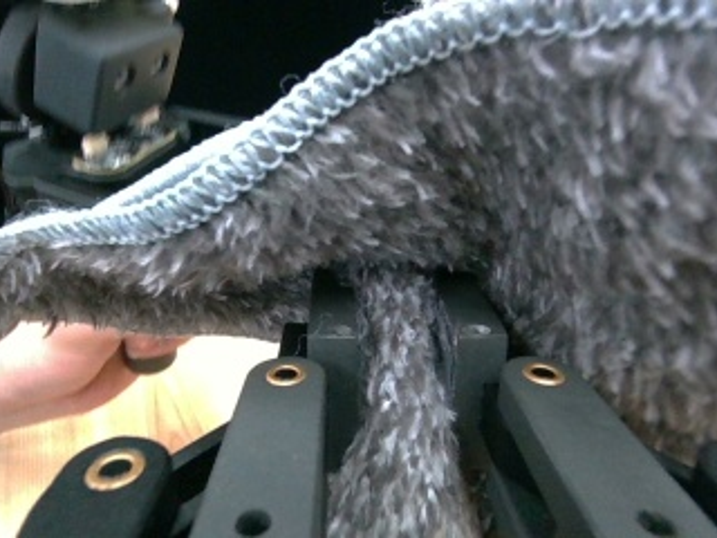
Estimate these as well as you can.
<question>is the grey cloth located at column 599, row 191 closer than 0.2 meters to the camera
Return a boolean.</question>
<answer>true</answer>
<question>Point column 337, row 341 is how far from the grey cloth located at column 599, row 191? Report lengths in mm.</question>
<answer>43</answer>
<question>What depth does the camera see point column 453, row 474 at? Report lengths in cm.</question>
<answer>7.3</answer>
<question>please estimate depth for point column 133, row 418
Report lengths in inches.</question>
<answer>11.9</answer>
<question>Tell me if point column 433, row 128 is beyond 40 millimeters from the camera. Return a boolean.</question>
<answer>true</answer>
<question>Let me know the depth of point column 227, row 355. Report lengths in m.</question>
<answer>0.333</answer>
